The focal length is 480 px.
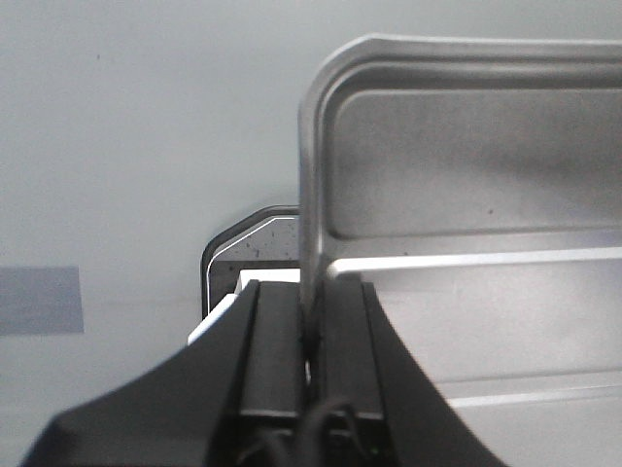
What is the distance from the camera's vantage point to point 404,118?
0.456ft

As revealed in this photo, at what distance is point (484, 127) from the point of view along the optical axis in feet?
0.463

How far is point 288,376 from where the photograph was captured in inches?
3.60

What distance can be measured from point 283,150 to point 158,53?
37.0cm

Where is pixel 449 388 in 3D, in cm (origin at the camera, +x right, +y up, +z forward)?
(5.9, -6.9, 18.7)

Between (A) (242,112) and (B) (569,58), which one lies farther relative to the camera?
(A) (242,112)

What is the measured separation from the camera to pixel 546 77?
147 millimetres

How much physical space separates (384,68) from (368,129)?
0.057ft

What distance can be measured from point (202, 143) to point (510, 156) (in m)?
0.799

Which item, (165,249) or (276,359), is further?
(165,249)

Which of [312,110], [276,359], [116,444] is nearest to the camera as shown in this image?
[116,444]

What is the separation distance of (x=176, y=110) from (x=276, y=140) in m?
0.234

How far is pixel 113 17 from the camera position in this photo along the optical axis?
3.415ft

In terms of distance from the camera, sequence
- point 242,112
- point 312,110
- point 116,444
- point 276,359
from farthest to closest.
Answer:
1. point 242,112
2. point 312,110
3. point 276,359
4. point 116,444

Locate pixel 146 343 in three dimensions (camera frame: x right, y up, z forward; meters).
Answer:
(-0.339, -0.299, 1.079)

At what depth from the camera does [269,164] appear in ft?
3.308

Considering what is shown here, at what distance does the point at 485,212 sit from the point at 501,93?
0.127 ft

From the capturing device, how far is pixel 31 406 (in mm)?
1245

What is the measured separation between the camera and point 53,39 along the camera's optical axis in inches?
41.43

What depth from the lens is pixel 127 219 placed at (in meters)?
0.930

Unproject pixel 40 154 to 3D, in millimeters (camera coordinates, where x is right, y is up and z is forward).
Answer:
(-502, 109, 946)

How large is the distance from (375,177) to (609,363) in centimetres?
12.5

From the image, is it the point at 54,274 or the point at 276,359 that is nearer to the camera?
the point at 276,359
